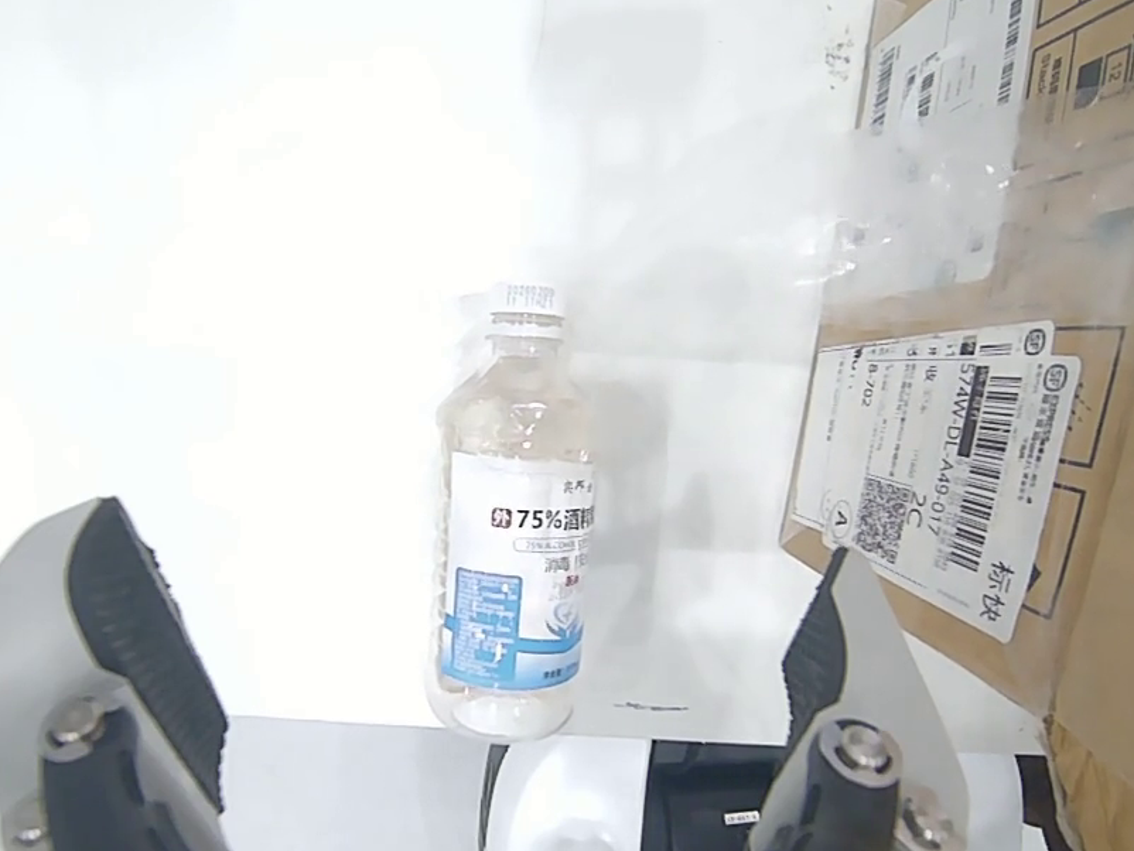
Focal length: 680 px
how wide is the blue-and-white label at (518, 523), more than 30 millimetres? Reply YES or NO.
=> YES
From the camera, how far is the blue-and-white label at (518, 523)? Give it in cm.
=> 25.0 centimetres
